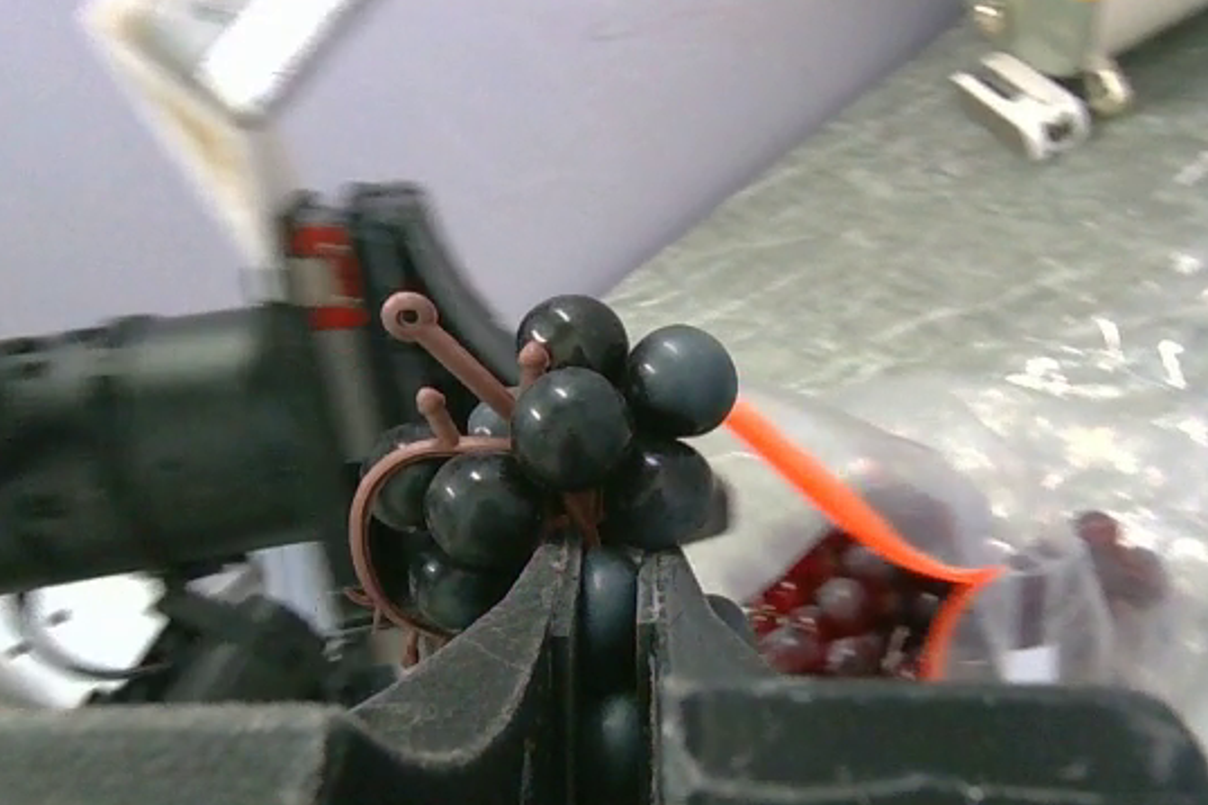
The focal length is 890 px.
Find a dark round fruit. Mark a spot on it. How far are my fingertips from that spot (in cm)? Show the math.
Where the fingertips would meet: pixel (639, 550), depth ≈ 14.9 cm
Dark round fruit: pixel (682, 383), depth ≈ 13.4 cm
Ahead = object depth − fingertip depth = 13.4 − 14.9 = -1.5 cm
Right of the fingertips ≈ 0.7 cm
Down from the fingertips ≈ -2.7 cm
Total distance = √(ahead² + right² + down²) = √((-1.5)² + 0.7² + (-2.7)²) = 3.2 cm
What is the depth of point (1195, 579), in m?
0.35
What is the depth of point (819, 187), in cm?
63.8
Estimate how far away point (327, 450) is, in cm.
18.1
